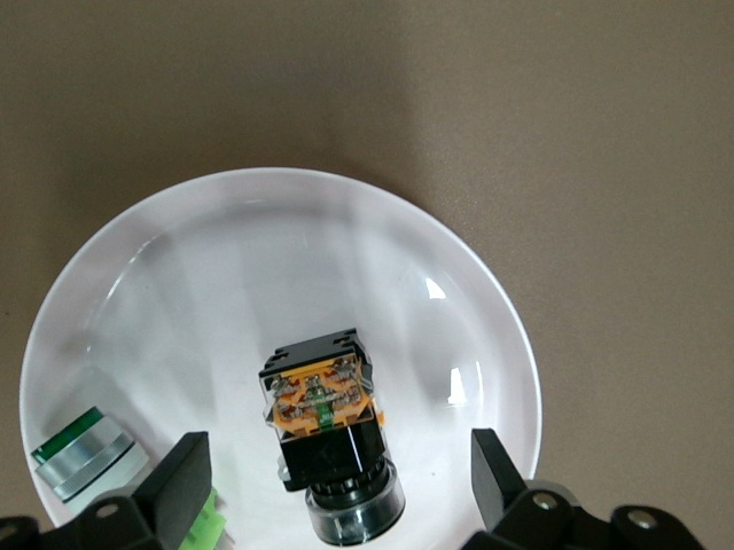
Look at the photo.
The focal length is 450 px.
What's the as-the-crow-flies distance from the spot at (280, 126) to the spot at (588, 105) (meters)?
around 0.110 meters
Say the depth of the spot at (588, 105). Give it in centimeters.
around 15.8 centimeters
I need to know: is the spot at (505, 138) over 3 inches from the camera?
yes
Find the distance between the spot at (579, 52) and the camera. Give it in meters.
around 0.154 meters
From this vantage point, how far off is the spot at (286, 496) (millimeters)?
around 180 millimeters
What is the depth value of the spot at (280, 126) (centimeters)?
around 15.7 centimeters
